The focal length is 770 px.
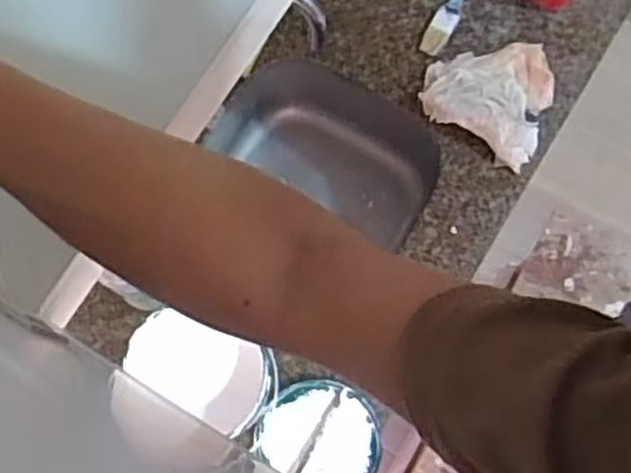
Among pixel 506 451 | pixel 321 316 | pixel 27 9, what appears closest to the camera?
pixel 506 451

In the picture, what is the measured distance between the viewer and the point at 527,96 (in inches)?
47.36

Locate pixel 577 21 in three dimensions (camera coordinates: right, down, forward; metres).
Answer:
(0.417, -0.344, 1.275)

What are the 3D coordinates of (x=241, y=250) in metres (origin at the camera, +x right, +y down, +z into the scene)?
(-0.034, 0.006, 0.346)

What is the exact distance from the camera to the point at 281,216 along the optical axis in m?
0.357

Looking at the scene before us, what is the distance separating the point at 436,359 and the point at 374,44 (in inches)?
41.18

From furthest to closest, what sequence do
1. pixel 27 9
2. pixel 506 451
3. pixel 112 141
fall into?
pixel 27 9, pixel 112 141, pixel 506 451

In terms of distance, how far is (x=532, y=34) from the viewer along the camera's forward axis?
4.185 ft

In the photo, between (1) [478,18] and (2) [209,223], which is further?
(1) [478,18]

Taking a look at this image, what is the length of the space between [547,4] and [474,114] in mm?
254

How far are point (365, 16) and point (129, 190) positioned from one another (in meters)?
0.978

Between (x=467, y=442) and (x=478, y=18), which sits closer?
(x=467, y=442)

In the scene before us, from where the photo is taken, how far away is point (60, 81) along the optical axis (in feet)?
1.615

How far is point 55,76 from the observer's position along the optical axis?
1.608ft

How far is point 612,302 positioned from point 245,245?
128.7 cm

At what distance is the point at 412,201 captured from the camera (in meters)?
1.438

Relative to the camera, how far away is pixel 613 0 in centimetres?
127.6

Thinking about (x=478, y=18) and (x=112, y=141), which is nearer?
(x=112, y=141)

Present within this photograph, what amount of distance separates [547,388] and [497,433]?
0.022 metres

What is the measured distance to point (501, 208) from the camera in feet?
3.909

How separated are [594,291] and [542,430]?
132.3cm

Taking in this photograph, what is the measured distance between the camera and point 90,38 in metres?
0.492

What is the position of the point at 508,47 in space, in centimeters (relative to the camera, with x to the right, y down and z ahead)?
(29.8, -29.5, 122.9)
